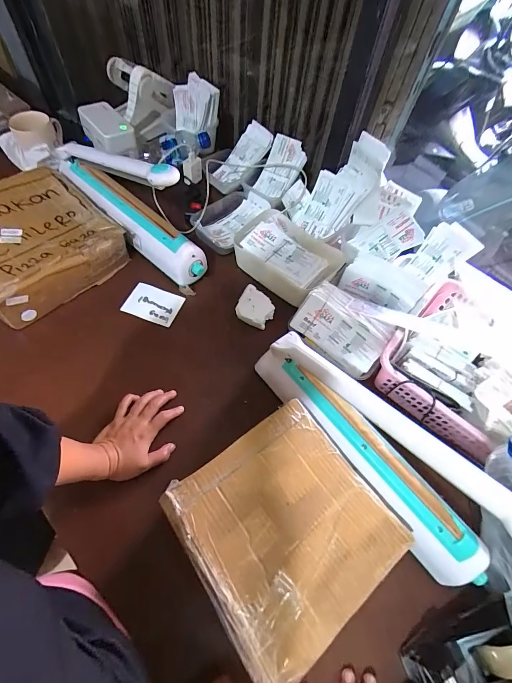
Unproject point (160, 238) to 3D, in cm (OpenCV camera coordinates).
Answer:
(-18.5, -19.8, 64.6)

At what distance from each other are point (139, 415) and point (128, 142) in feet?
2.104

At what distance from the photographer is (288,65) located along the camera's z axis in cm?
73.4

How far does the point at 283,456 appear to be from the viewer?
0.456 metres

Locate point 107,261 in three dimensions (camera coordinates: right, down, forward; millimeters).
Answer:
(-287, -153, 645)

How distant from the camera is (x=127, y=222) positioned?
655mm

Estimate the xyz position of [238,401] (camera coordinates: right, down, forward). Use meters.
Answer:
(-0.031, 0.106, 0.591)

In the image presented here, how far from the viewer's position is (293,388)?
55.2 centimetres

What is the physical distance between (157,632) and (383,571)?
279 millimetres

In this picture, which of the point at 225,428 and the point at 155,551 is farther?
the point at 225,428

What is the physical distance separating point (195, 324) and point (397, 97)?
0.566 metres

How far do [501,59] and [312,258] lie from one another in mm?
1447

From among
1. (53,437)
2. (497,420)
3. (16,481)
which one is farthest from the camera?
(497,420)

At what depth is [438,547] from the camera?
0.428 metres

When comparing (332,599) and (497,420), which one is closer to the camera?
(332,599)

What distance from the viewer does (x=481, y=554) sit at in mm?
412

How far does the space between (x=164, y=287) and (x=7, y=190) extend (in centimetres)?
33.3

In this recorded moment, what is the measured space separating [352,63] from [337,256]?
312mm

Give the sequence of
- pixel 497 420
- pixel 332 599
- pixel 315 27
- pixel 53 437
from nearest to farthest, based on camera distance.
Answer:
pixel 53 437 < pixel 332 599 < pixel 497 420 < pixel 315 27

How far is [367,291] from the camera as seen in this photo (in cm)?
65.7

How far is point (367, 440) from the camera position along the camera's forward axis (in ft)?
1.562

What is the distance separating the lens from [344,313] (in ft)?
1.901

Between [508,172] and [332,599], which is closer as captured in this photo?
[332,599]
